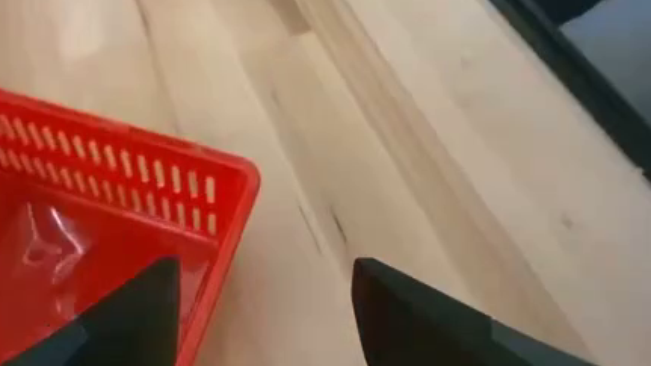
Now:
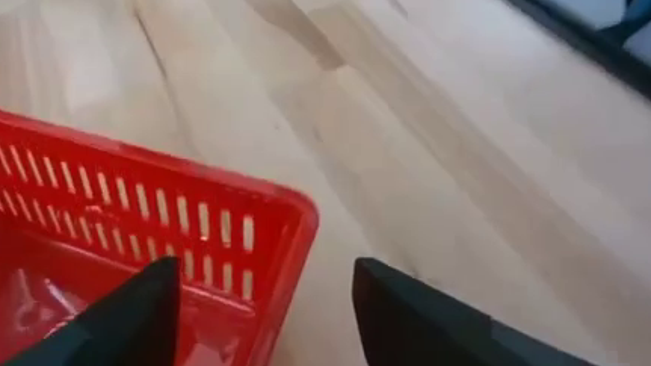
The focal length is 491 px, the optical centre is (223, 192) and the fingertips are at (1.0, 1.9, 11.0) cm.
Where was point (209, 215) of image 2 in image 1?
[180, 175]
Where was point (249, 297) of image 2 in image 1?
[213, 231]
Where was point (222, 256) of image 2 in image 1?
[191, 203]
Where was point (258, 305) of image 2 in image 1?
[218, 240]
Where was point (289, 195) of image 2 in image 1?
[241, 163]
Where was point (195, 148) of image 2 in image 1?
[172, 104]
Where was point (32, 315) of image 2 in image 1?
[38, 253]
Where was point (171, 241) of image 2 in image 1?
[150, 191]
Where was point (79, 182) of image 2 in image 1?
[73, 147]
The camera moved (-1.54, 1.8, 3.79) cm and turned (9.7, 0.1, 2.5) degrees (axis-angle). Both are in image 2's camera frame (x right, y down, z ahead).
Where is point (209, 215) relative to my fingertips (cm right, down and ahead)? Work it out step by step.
Match in image 1: (180, 175)
Lens distortion: small
With the camera's turn undone = (180, 175) rotated by (-9.7, -0.1, -2.5) degrees = (180, 260)
Shift in y = 260 - 215 = 45 px
Pixels from centre = 260 - 192 = 68 px
Depth = (focal length × move down - pixels from centre × move ahead) / shift = (491 × 1.8 - 68 × 3.79) / 45 = (883.8 - 257.72) / 45 = 626.08 / 45 = 13.9 cm
Right of the camera = (x - centre x) × depth / focal length = (209 - 223) × 13.9 / 491 = -0.4 cm
Down from the camera = (y - centre y) × depth / focal length = (215 - 192) × 13.9 / 491 = 0.7 cm
Offset = (right, down, depth) - fingertips = (-0.4, 0.7, 13.9) - (1.0, 1.9, 11.0) = (-1.4, -1.2, 2.9) cm
Between the fingers? no
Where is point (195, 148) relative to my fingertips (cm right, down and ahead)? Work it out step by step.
Match in image 1: (172, 104)
Lens distortion: small
With the camera's turn undone = (172, 104) rotated by (-9.7, -0.1, -2.5) degrees = (170, 190)
Shift in y = 190 - 148 = 42 px
Pixels from centre = 190 - 192 = -2 px
Depth = (focal length × move down - pixels from centre × move ahead) / shift = (491 × 1.8 - (-2) × 3.79) / 42 = (883.8 - (-7.58)) / 42 = 891.38 / 42 = 21.2 cm
Right of the camera = (x - centre x) × depth / focal length = (195 - 223) × 21.2 / 491 = -1.2 cm
Down from the camera = (y - centre y) × depth / focal length = (148 - 192) × 21.2 / 491 = -1.9 cm
Offset = (right, down, depth) - fingertips = (-1.2, -1.9, 21.2) - (1.0, 1.9, 11.0) = (-2.2, -3.8, 10.2) cm
Between the fingers? no
